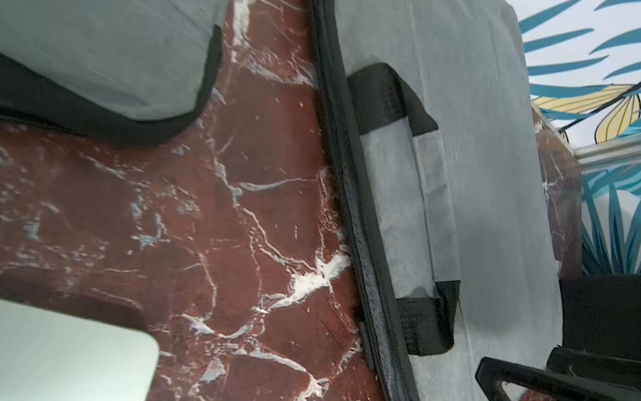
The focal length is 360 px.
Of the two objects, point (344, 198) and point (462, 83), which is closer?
point (344, 198)

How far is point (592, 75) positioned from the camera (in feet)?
1.736

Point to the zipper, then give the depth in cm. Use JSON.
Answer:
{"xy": [373, 289], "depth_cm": 24.0}

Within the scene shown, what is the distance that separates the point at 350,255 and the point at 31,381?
19.1 cm

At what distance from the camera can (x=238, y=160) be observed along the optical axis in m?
0.224

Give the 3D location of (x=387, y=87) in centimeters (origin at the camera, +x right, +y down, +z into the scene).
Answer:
(4.6, -7.1, 26.1)

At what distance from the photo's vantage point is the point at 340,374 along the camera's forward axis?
243 mm

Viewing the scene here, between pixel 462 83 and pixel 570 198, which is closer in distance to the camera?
pixel 462 83

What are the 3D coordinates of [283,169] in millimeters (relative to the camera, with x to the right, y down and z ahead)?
(-24, -18, 244)

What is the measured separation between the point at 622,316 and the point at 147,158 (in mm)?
558

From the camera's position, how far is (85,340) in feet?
0.485

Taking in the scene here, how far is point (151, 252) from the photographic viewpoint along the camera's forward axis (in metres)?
0.183

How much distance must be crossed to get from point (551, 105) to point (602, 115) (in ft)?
0.301

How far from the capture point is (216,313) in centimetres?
19.7

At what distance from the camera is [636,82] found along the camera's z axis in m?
0.533

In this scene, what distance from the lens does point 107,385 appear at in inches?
5.88

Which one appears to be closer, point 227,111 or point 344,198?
point 227,111

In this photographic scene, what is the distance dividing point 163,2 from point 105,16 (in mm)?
31
